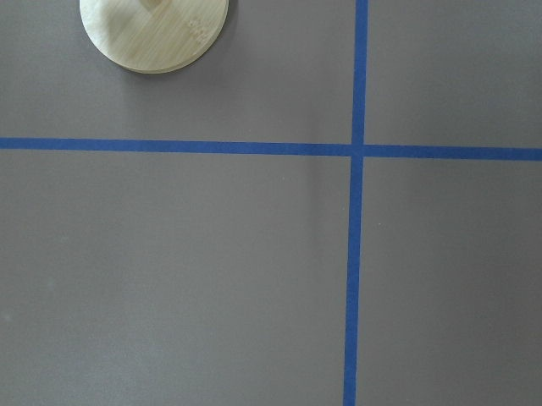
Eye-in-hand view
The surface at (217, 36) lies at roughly 33.5 cm from the camera.
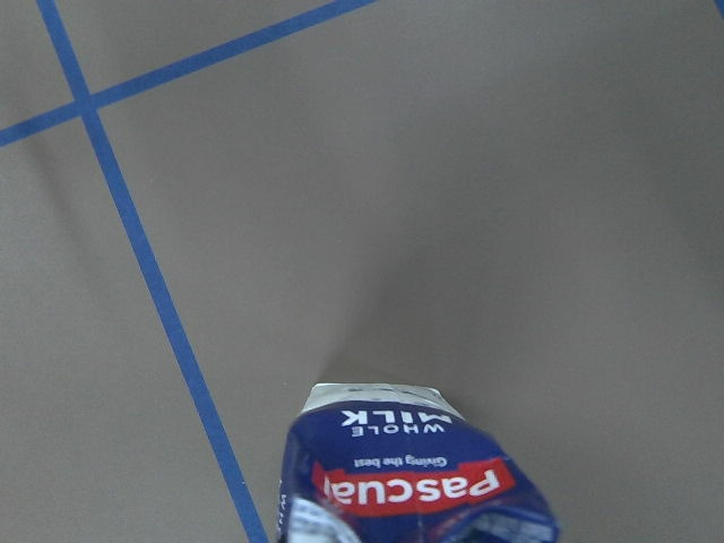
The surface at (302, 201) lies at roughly 31.8 cm from the camera.
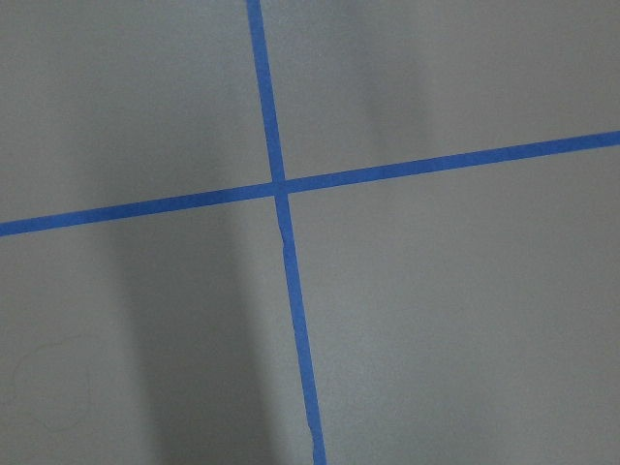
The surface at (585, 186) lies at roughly 32.8 cm from the camera.
